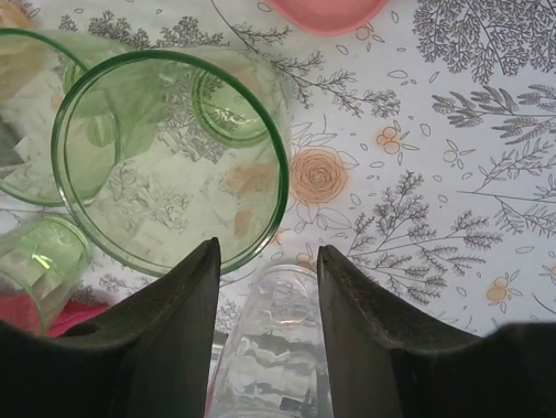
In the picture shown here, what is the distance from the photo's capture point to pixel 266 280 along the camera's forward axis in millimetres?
322

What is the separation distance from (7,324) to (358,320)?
6.1cm

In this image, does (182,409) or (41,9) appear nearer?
(182,409)

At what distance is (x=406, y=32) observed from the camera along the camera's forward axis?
24.4 centimetres

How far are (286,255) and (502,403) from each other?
0.281 meters

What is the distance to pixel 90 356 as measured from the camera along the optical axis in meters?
0.046

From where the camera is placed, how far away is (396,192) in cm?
28.7

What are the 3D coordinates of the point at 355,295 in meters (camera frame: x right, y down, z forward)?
(0.017, 0.019, 0.097)

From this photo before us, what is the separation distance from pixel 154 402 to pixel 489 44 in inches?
10.04

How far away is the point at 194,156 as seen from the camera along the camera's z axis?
26.9cm

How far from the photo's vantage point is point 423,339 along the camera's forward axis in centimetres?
7.1

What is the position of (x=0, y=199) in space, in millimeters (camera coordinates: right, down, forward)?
(-211, -8, 323)

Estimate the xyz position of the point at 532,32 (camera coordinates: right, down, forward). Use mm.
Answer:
(142, -98, 238)

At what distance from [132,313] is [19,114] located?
0.226m

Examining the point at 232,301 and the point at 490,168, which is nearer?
the point at 490,168

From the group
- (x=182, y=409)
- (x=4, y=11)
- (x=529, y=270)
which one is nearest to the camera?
(x=182, y=409)

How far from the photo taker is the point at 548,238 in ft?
0.952

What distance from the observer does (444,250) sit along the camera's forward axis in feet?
0.992

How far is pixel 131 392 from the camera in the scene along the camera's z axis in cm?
5.8

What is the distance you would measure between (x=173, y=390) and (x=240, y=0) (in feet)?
0.742

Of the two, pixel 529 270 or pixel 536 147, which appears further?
pixel 529 270

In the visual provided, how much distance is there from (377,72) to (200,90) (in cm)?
10.6

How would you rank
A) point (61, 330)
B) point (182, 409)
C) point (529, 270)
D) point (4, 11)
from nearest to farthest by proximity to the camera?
point (182, 409) → point (4, 11) → point (529, 270) → point (61, 330)
